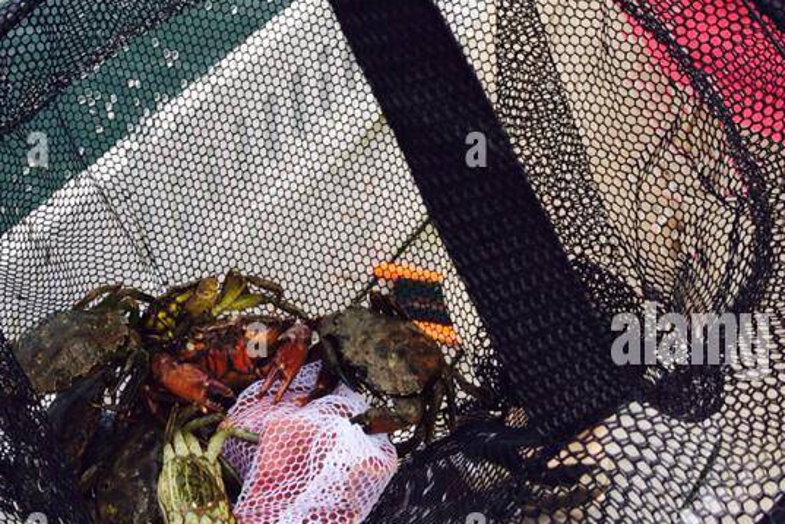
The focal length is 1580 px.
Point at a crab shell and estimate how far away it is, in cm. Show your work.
Location: (380, 353)
Edge pixels: (317, 327), (446, 375)
Apparent size = √((446 - 317)² + (375 - 327)²) = 138 px
Physical size ≈ 5.5 cm
Distance from the camera = focal length × physical size / apparent size = 1580 × 5.5 / 138 = 63.0 cm
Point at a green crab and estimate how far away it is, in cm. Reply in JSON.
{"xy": [205, 517], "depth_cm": 57.6}
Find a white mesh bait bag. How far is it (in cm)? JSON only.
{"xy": [306, 470], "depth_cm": 60.5}
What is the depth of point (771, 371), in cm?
50.3
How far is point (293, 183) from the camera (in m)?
0.706
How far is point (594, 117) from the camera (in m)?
0.630
